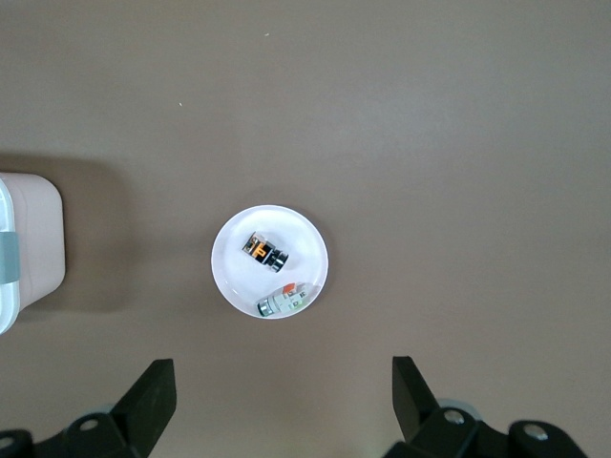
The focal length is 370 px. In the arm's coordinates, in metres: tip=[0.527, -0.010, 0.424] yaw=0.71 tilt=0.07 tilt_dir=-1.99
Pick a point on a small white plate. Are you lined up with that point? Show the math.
Small white plate: at (234, 287)
Going straight down, the gripper lands at: (315, 229)
Error right in the picture ≈ -0.132 m
Error up in the picture ≈ -0.094 m
Picture right, in the arm's axes = (cos(yaw), sin(yaw)) = (cos(0.71), sin(0.71)) = (0.758, 0.652)
Picture up, in the arm's axes = (-sin(yaw), cos(yaw)) = (-0.652, 0.758)
Move = error right · picture right + error up · picture up = -0.132 · (0.758, 0.652) + (-0.094) · (-0.652, 0.758) = (-0.039, -0.157) m
Goal = tip + move = (0.527, -0.010) + (-0.039, -0.157) = (0.488, -0.167) m
Distance to move = √((-0.039)² + (-0.157)²) = 0.162 m
Lined up (within 0.02 m)? 0.162 ≥ 0.02, so no
